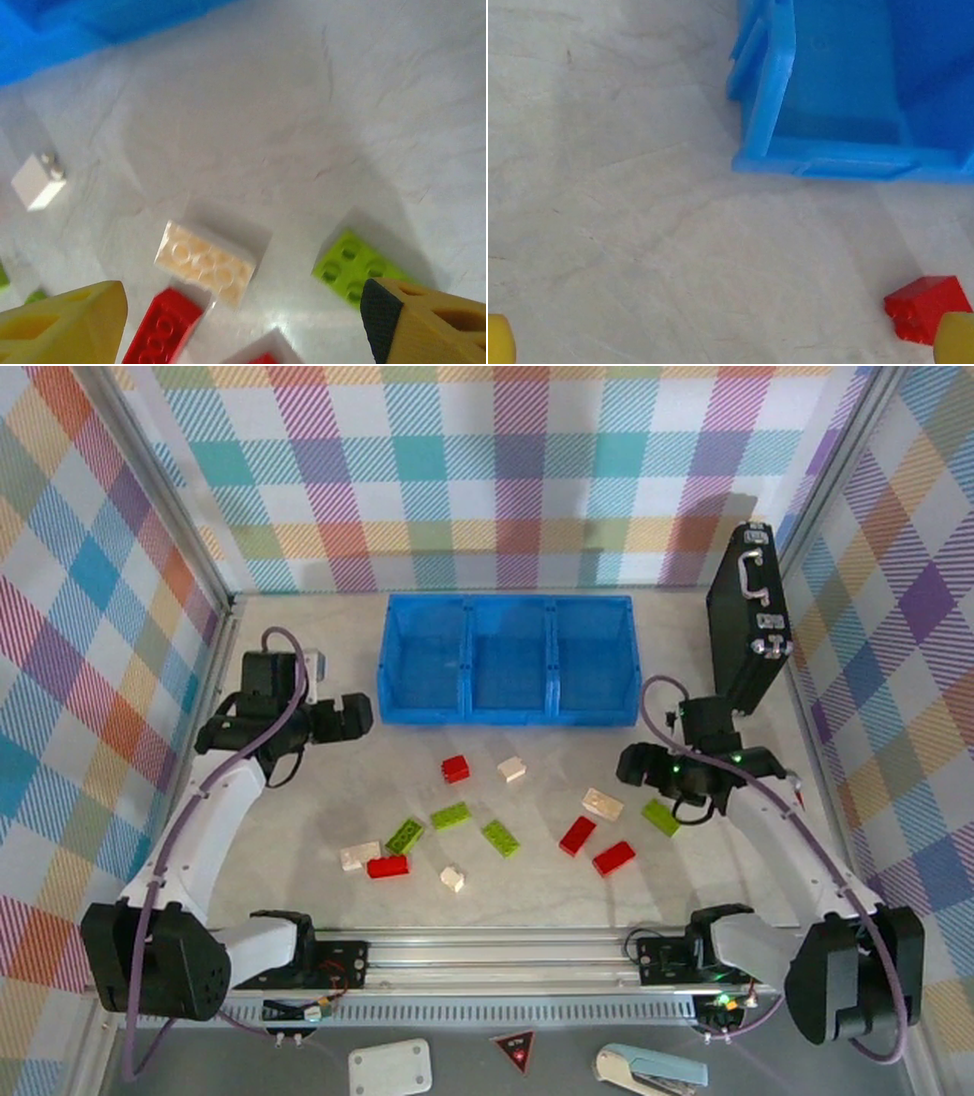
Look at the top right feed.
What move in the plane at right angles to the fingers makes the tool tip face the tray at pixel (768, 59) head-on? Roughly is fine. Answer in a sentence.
The end effector points straight at the tray at pixel (768, 59) after shifting 2 cm to the right and 4 cm up.

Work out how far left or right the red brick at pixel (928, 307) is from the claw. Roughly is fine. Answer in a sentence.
The horizontal offset in the image from the tool tip to the red brick at pixel (928, 307) is 13 cm to the right.

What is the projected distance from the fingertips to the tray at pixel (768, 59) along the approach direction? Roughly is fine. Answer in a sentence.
To be level with the tray at pixel (768, 59), the gripper must still advance 14 cm.

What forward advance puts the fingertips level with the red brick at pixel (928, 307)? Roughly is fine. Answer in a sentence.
In the pointing direction, the distance still to close between the jaws and the red brick at pixel (928, 307) is 13 cm.

